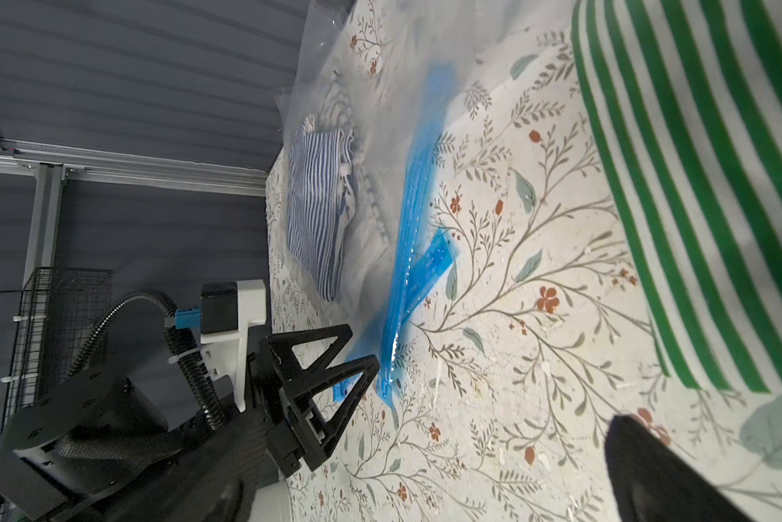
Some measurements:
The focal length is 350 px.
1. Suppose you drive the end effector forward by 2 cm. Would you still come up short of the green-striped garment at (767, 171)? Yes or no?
Yes.
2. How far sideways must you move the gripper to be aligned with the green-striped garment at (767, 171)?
9.7 cm to the right.
